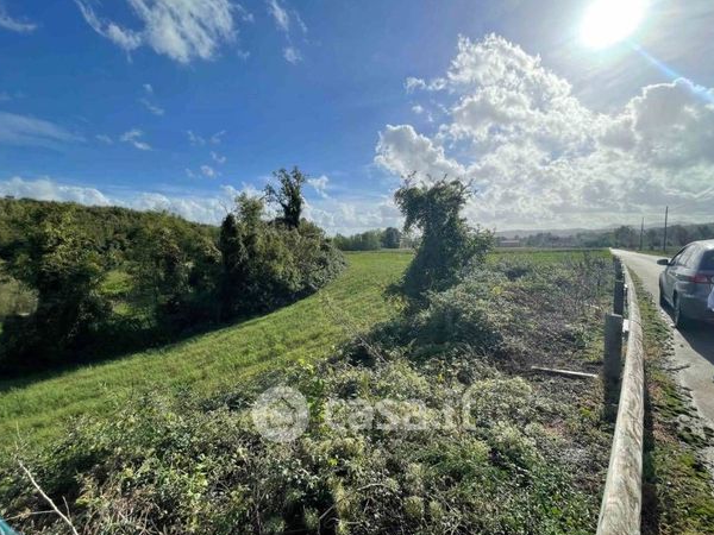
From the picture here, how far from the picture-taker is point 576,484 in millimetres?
2244

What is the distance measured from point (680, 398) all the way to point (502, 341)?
200cm

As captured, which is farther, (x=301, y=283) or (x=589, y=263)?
(x=301, y=283)

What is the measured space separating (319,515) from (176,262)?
14.3 meters

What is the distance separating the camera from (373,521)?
194cm

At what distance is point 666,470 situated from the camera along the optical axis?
95.6 inches

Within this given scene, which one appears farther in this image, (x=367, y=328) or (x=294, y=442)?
(x=367, y=328)

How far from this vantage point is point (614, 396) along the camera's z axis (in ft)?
11.0

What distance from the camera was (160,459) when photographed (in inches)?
98.0

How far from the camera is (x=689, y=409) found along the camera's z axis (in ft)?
11.2

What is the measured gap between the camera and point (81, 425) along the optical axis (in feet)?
9.28

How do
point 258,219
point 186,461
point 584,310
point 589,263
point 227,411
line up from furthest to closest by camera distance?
point 258,219 > point 589,263 > point 584,310 > point 227,411 > point 186,461

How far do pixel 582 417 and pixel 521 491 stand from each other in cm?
144

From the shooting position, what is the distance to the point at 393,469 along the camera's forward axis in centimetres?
236

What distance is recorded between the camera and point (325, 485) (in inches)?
84.4

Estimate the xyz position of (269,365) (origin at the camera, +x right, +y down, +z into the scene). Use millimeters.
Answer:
(-2211, 2493, 8747)

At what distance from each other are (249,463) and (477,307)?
4.80m

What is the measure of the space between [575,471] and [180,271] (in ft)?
49.1

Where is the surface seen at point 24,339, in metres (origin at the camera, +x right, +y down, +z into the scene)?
(-10.53, 2.29, 11.11)

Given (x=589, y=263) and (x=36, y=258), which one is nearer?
(x=36, y=258)

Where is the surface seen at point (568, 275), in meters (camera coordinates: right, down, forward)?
(7.20, 0.27, 11.54)

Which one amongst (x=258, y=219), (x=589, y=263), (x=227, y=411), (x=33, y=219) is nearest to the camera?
(x=227, y=411)

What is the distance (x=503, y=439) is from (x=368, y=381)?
1.48 metres
